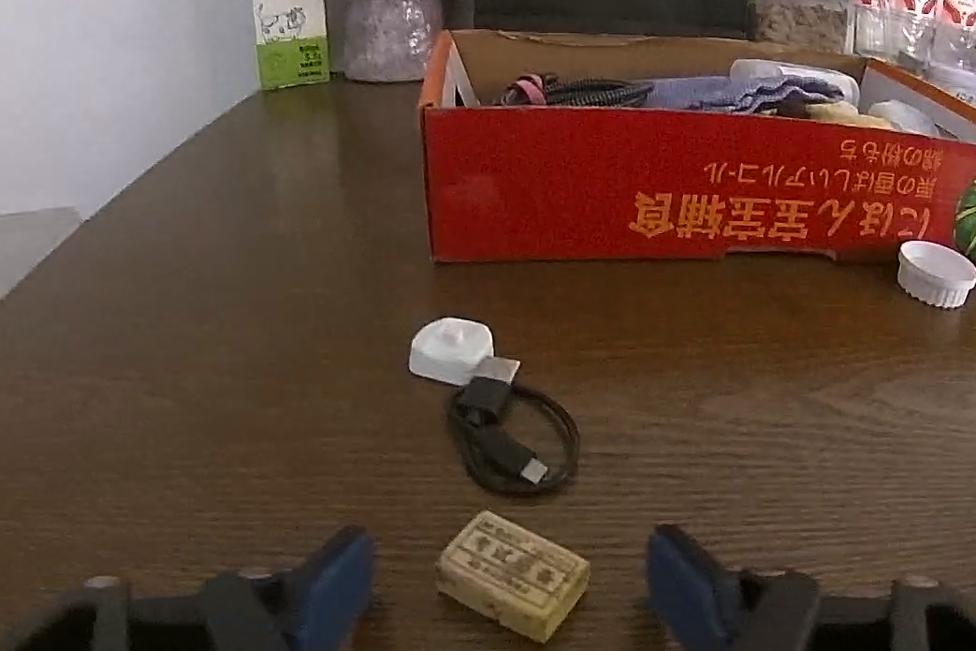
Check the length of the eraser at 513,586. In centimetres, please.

Somewhere around 3.3 centimetres.

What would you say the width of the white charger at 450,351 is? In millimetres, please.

About 27 millimetres, judging by the image.

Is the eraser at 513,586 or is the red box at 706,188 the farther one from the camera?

The red box is further.

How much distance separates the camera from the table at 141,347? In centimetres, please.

I'd estimate 25.6 centimetres.

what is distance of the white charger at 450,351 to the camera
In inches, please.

About 9.2 inches.

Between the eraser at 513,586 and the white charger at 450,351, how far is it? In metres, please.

Around 0.099 metres, point to point.

